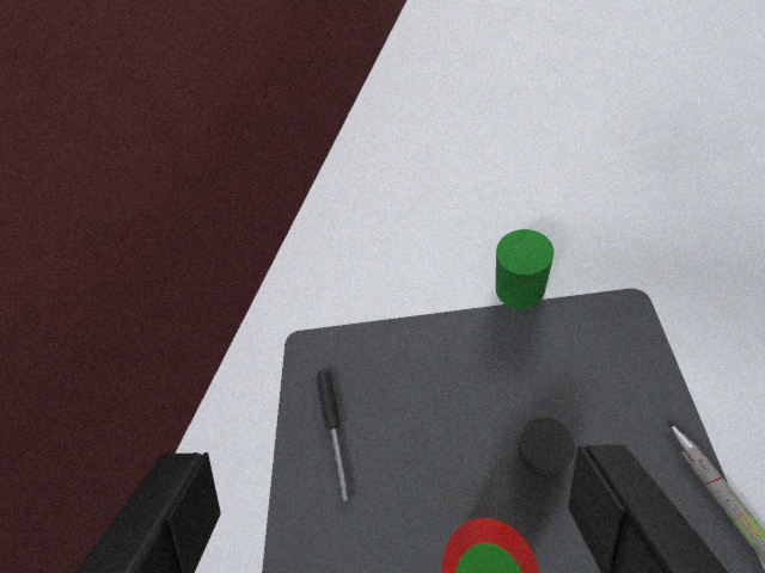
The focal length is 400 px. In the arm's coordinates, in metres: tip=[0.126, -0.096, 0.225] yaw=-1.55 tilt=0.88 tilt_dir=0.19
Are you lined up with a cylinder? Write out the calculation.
Cylinder: pixel (545, 447)
Going straight down, the gripper lands at: (457, 506)
Error right in the picture ≈ 0.072 m
Error up in the picture ≈ 0.038 m
Picture right, in the arm's axes = (cos(yaw), sin(yaw)) = (cos(-1.55), sin(-1.55)) = (0.021, -1.000)
Picture up, in the arm's axes = (-sin(yaw), cos(yaw)) = (1.000, 0.021)
Move = error right * picture right + error up * picture up = 0.072 * (0.021, -1.000) + 0.038 * (1.000, 0.021) = (0.040, -0.071) m
Target = tip + move = (0.126, -0.096) + (0.040, -0.071) = (0.166, -0.167) m
Distance to move = sqrt(0.040^2 + (-0.071)^2) = 0.081 m
Lined up (within 0.02 m)? 0.081 >= 0.02, so no
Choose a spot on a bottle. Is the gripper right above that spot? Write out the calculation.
Bottle: pixel (488, 553)
Going straight down, the gripper lands at: (457, 506)
Error right in the picture ≈ 0.022 m
Error up in the picture ≈ -0.022 m
Picture right, in the arm's axes = (cos(yaw), sin(yaw)) = (cos(-1.55), sin(-1.55)) = (0.021, -1.000)
Picture up, in the arm's axes = (-sin(yaw), cos(yaw)) = (1.000, 0.021)
Move = error right * picture right + error up * picture up = 0.022 * (0.021, -1.000) + (-0.022) * (1.000, 0.021) = (-0.022, -0.022) m
Target = tip + move = (0.126, -0.096) + (-0.022, -0.022) = (0.104, -0.118) m
Distance to move = sqrt((-0.022)^2 + (-0.022)^2) = 0.031 m
Lined up (within 0.02 m)? 0.031 >= 0.02, so no
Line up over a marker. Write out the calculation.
Marker: pixel (722, 492)
Going straight down, the gripper lands at: (457, 506)
Error right in the picture ≈ 0.187 m
Error up in the picture ≈ 0.004 m
Picture right, in the arm's axes = (cos(yaw), sin(yaw)) = (cos(-1.55), sin(-1.55)) = (0.021, -1.000)
Picture up, in the arm's axes = (-sin(yaw), cos(yaw)) = (1.000, 0.021)
Move = error right * picture right + error up * picture up = 0.187 * (0.021, -1.000) + 0.004 * (1.000, 0.021) = (0.008, -0.187) m
Target = tip + move = (0.126, -0.096) + (0.008, -0.187) = (0.134, -0.283) m
Distance to move = sqrt(0.008^2 + (-0.187)^2) = 0.187 m
Lined up before the move (within 0.02 m)? 0.187 >= 0.02, so no
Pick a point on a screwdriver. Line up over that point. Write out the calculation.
Screwdriver: pixel (332, 425)
Going straight down, the gripper lands at: (457, 506)
Error right in the picture ≈ -0.106 m
Error up in the picture ≈ 0.068 m
Picture right, in the arm's axes = (cos(yaw), sin(yaw)) = (cos(-1.55), sin(-1.55)) = (0.021, -1.000)
Picture up, in the arm's axes = (-sin(yaw), cos(yaw)) = (1.000, 0.021)
Move = error right * picture right + error up * picture up = -0.106 * (0.021, -1.000) + 0.068 * (1.000, 0.021) = (0.066, 0.107) m
Target = tip + move = (0.126, -0.096) + (0.066, 0.107) = (0.192, 0.011) m
Distance to move = sqrt(0.066^2 + 0.107^2) = 0.126 m
Lined up before the move (within 0.02 m)? 0.126 >= 0.02, so no
